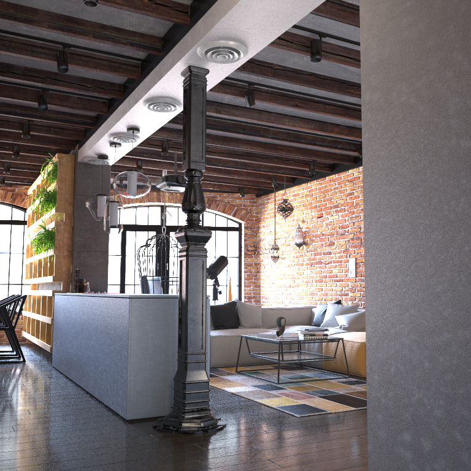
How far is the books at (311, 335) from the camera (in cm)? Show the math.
Endpoints: (298, 336), (328, 336)
True size ≈ 29.8 cm
Apparent size = 328 − 298 = 30 px
Focal length ≈ 540 px
Distance from the camera = focal length × true size / apparent size = 540 × 29.8 / 30 = 536.4 cm
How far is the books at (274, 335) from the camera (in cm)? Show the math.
Endpoints: (256, 335), (292, 337)
True size ≈ 38.1 cm
Apparent size = √((292 − 256)² + (337 − 335)²) = 36 px
Distance from the camera = focal length × true size / apparent size = 540 × 38.1 / 36 = 571.5 cm
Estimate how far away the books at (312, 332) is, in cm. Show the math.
Endpoints: (300, 332), (324, 332)
True size ≈ 25.2 cm
Apparent size = 324 − 300 = 24 px
Distance from the camera = focal length × true size / apparent size = 540 × 25.2 / 24 = 567.0 cm
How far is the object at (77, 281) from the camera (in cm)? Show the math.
Endpoints: (77, 269), (76, 292)
True size ≈ 27.7 cm
Apparent size = √((77 − 76)² + (292 − 269)²) = 23 px
Distance from the camera = focal length × true size / apparent size = 540 × 27.7 / 23 = 650.3 cm
